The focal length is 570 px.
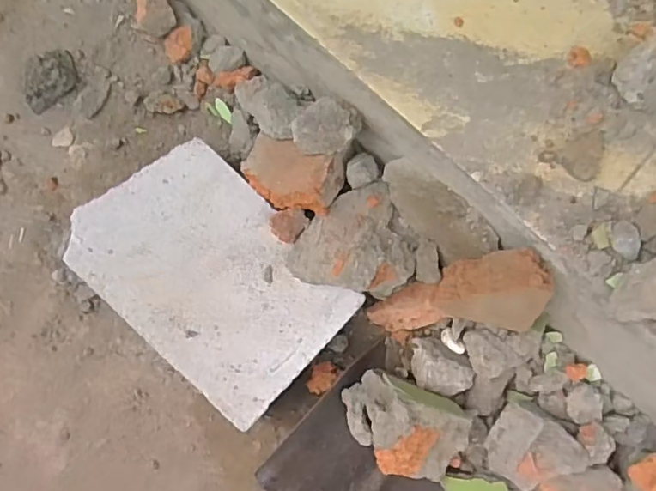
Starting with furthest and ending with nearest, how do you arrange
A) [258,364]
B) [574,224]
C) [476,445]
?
[476,445] > [258,364] > [574,224]

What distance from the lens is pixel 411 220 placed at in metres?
0.63

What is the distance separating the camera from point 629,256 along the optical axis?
1.709 ft

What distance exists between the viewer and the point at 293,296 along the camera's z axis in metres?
0.62

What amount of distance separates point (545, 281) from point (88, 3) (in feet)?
2.06

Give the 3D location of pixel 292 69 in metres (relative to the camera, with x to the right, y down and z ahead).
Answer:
(-0.038, -0.190, 0.613)

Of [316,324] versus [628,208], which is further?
[316,324]

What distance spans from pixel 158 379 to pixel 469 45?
1.678 ft

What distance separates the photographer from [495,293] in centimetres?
55.1

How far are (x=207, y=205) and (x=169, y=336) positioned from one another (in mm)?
147

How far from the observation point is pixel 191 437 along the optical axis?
2.239ft

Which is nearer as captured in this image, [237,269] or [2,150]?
[237,269]

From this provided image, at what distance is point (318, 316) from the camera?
0.62 metres

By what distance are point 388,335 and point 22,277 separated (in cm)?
44.9

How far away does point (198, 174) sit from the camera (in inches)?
24.56

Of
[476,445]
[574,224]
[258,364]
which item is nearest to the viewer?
[574,224]

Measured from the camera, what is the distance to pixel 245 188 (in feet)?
2.05

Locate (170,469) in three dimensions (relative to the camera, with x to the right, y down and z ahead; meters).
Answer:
(-0.188, 0.269, 0.679)

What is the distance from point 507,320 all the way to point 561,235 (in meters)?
0.10

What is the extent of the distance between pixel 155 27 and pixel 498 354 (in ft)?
1.81

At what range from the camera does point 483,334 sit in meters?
0.66

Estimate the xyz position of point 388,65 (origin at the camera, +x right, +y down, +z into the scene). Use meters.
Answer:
(0.058, -0.172, 0.544)
